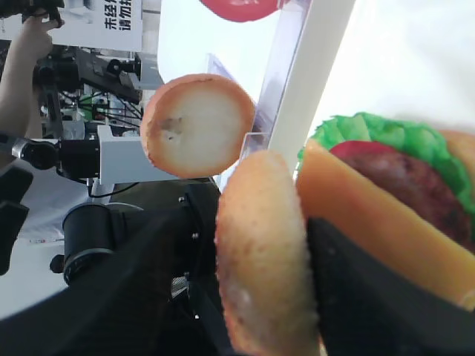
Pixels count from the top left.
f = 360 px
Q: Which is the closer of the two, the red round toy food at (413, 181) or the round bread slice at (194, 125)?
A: The red round toy food
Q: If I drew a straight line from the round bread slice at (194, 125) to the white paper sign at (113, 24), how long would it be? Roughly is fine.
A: ~2481 millimetres
